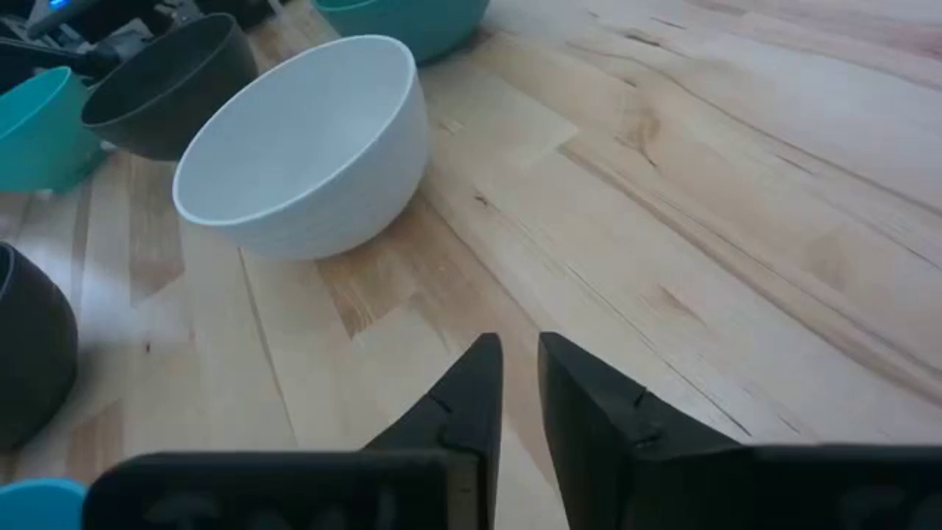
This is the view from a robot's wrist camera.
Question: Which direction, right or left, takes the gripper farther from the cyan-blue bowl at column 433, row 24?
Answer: Right

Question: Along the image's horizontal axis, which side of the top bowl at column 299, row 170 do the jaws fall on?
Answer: Right

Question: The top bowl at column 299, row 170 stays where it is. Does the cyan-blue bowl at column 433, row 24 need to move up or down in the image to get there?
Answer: Down

